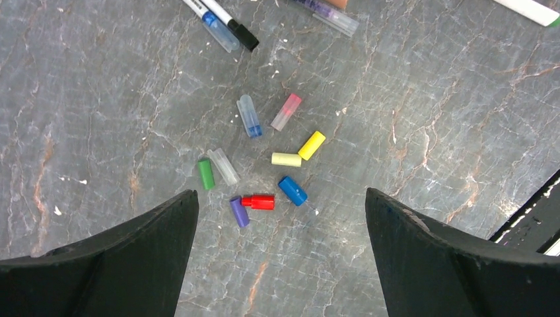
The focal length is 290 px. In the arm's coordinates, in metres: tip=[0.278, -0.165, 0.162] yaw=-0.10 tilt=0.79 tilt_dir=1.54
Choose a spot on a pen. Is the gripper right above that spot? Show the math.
Pen: at (212, 24)
Going straight down, the gripper lands at: (291, 163)
Offset right in the image: about -0.076 m
Offset up in the image: about 0.136 m
Image right, in the arm's axes = (cos(yaw), sin(yaw)) = (cos(-0.10), sin(-0.10)) = (0.995, -0.100)
Image up, in the arm's axes = (-sin(yaw), cos(yaw)) = (0.100, 0.995)
Move = offset right * image right + offset up * image up = -0.076 * (0.995, -0.100) + 0.136 * (0.100, 0.995) = (-0.062, 0.143) m
Goal = tip + move = (0.278, -0.165) + (-0.062, 0.143) = (0.216, -0.022) m
Distance to move = sqrt((-0.062)^2 + 0.143^2) = 0.156 m
Lined up (within 0.02 m)? 0.156 >= 0.02, so no
